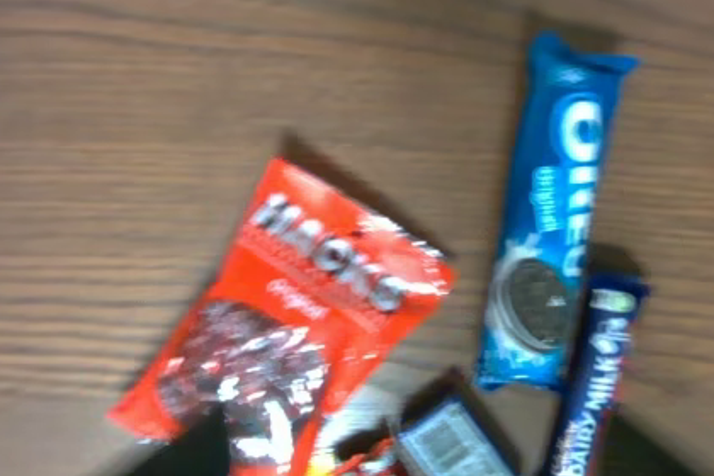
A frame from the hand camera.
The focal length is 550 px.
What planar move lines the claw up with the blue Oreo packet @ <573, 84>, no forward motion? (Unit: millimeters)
80 mm right and 20 mm up
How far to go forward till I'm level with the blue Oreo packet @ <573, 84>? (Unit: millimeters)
approximately 205 mm
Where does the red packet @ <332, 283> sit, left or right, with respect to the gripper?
left
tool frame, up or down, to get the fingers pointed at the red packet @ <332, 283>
down
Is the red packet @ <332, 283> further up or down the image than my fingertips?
up
